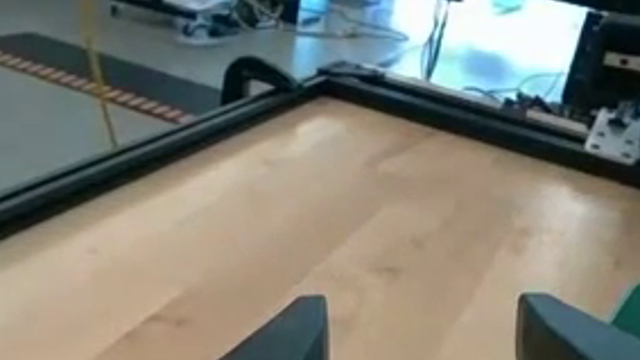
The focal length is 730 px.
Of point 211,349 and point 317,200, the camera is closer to point 211,349.
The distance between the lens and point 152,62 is 351.2 cm.
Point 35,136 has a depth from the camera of 260.2 cm.
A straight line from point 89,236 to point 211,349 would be 12.6 cm long.
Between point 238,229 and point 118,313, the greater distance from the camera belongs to point 238,229.
